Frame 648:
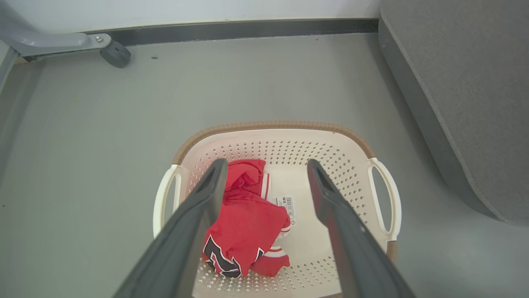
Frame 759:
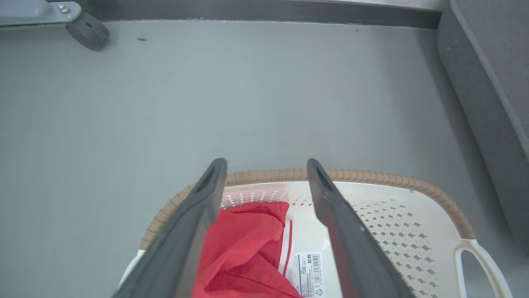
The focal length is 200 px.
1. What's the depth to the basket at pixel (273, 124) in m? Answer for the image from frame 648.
0.314 meters
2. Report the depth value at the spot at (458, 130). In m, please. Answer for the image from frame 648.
0.354 meters
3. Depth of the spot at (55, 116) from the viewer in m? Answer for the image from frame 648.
0.438 meters
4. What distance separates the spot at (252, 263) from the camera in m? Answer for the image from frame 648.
0.320 meters
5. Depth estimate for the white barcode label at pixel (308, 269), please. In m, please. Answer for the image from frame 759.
0.289 meters
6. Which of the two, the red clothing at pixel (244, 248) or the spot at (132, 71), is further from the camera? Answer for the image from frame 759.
the spot at (132, 71)
